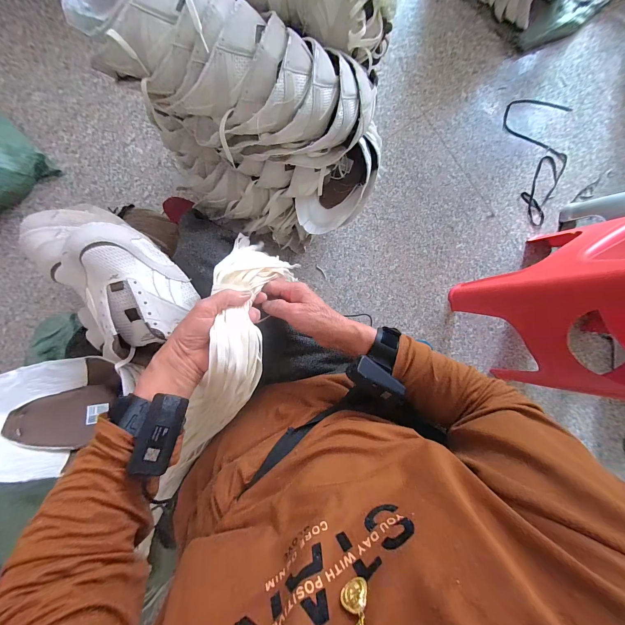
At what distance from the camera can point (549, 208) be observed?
0.905m

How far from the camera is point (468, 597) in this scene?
0.145m

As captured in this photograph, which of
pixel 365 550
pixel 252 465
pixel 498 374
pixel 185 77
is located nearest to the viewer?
pixel 365 550

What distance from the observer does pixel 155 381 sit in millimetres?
293

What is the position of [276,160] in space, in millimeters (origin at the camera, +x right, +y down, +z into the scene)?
(-63, -268, 475)

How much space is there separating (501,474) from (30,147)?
1261 mm

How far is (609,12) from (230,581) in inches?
71.96

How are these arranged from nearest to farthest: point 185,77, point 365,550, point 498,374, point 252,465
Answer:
point 365,550
point 252,465
point 185,77
point 498,374

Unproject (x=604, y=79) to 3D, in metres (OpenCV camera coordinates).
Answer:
(1.020, -0.813, 0.940)

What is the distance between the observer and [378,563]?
18.1cm

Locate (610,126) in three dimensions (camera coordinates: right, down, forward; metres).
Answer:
(1.033, -0.645, 0.932)

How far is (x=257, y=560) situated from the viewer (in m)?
0.222

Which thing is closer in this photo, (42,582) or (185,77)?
(42,582)

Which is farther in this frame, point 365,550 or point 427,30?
point 427,30

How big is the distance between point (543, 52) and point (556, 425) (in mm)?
1331

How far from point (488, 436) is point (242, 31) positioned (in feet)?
1.771

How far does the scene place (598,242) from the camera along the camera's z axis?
0.617 meters

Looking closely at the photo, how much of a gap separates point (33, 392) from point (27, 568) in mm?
253

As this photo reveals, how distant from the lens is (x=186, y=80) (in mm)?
355

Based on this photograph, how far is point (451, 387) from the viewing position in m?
0.320

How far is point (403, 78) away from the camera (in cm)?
89.2

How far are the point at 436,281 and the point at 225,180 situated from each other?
69.7cm

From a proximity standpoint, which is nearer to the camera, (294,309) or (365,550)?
(365,550)
